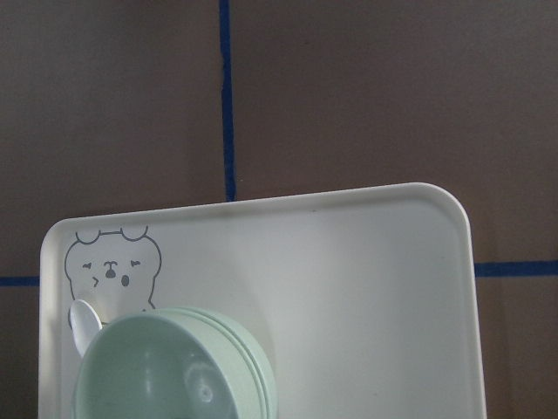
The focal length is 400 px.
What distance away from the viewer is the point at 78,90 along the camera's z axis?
41.0 centimetres

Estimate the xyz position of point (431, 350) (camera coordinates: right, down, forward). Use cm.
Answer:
(10.2, 9.6, 27.2)

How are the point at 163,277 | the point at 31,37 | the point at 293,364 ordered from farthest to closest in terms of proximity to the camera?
1. the point at 31,37
2. the point at 163,277
3. the point at 293,364

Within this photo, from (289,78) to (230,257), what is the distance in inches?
6.03

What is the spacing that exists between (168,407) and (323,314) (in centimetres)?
13.4

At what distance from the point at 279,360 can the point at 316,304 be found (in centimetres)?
5.2

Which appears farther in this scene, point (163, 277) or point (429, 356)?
point (163, 277)

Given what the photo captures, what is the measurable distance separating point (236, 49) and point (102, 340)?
255 millimetres

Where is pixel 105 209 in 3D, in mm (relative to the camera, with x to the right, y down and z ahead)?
(-166, 2, 383)

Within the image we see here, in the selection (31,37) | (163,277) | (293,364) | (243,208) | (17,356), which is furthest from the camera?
(31,37)

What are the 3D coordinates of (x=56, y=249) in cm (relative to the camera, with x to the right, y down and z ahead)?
(-21.8, 4.0, 39.3)

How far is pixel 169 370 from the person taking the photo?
0.299m

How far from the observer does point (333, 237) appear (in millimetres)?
302

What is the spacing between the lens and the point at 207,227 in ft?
1.114

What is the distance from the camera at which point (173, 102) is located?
0.367 meters

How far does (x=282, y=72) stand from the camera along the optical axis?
0.332 meters

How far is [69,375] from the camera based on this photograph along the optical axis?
0.375m

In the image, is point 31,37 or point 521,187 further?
point 31,37

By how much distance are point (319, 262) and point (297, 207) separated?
45 millimetres

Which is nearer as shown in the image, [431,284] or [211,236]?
[431,284]

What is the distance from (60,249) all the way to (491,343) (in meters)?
0.378

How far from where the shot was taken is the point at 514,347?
10.13 inches

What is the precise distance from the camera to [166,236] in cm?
35.3
